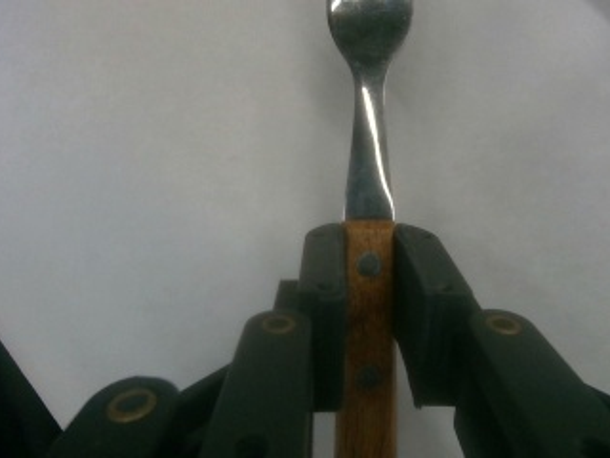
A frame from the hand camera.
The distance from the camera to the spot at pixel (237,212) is 13.5 centimeters.
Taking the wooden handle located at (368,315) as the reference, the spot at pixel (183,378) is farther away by 4.1 centimeters.
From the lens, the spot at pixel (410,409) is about 11.9 centimeters away.
